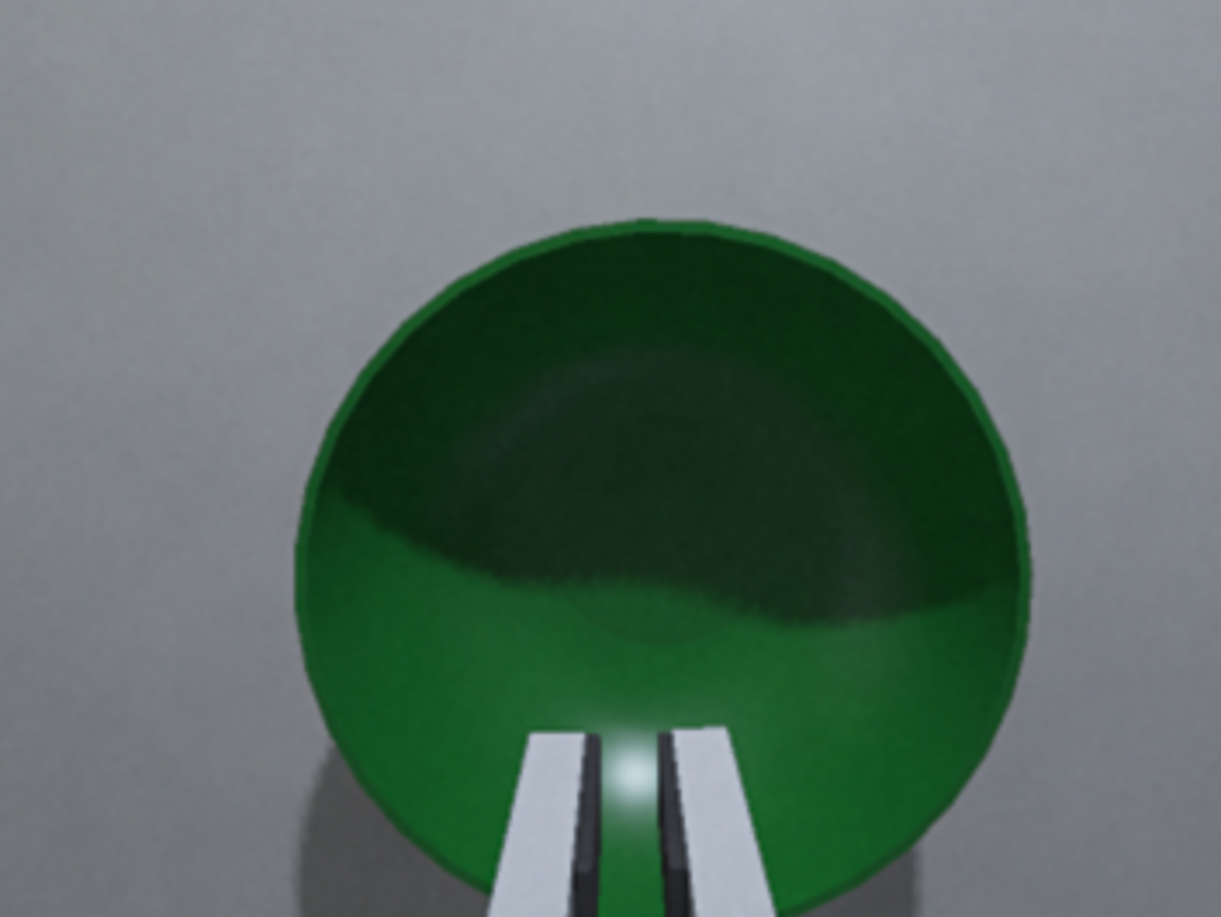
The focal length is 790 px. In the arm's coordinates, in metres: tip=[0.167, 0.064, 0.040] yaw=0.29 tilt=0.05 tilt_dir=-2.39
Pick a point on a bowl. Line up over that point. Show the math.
Bowl: at (665, 555)
Where the gripper would land: (647, 521)
Gap right in the image ≈ 0.006 m
Gap up in the image ≈ -0.010 m
Image right, in the arm's axes = (cos(yaw), sin(yaw)) = (cos(0.29), sin(0.29)) = (0.958, 0.286)
Image up, in the arm's axes = (-sin(yaw), cos(yaw)) = (-0.286, 0.958)
Move = gap right * image right + gap up * image up = 0.006 * (0.958, 0.286) + (-0.010) * (-0.286, 0.958) = (0.009, -0.008) m
Goal = tip + move = (0.167, 0.064) + (0.009, -0.008) = (0.176, 0.056) m
Length of the move = sqrt(0.009^2 + (-0.008)^2) = 0.012 m
Lined up before moving (within 0.02 m)? 0.012 < 0.02, so yes
